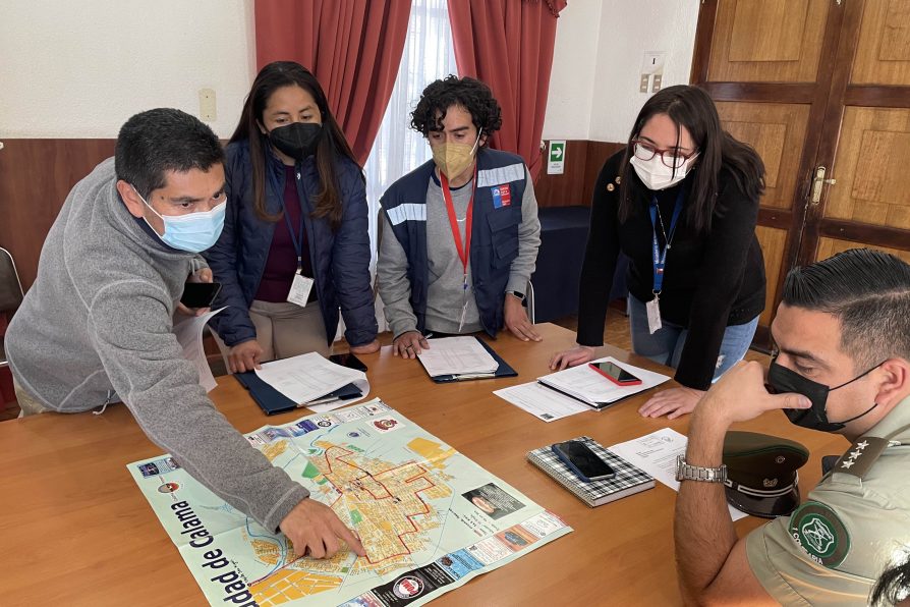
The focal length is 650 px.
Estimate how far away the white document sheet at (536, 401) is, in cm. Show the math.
Edges: (493, 392), (592, 409)
True size across the line of sight ≈ 26.6 cm
Apparent size = √((592 − 493)² + (409 − 392)²) = 100 px
Depth = focal length × true size ÷ apparent size = 650 × 26.6 ÷ 100 = 172.9 cm
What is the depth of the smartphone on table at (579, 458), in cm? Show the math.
Edges: (551, 446), (615, 475)
True size across the line of sight ≈ 15.0 cm
Apparent size = √((615 − 551)² + (475 − 446)²) = 70 px
Depth = focal length × true size ÷ apparent size = 650 × 15.0 ÷ 70 = 139.3 cm
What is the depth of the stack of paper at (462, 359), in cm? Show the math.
Edges: (417, 357), (491, 355)
True size across the line of sight ≈ 22.5 cm
Apparent size = √((491 − 417)² + (357 − 355)²) = 74 px
Depth = focal length × true size ÷ apparent size = 650 × 22.5 ÷ 74 = 197.6 cm
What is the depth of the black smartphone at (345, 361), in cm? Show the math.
Edges: (328, 356), (368, 368)
True size across the line of sight ≈ 11.9 cm
Apparent size = √((368 − 328)² + (368 − 356)²) = 42 px
Depth = focal length × true size ÷ apparent size = 650 × 11.9 ÷ 42 = 184.2 cm
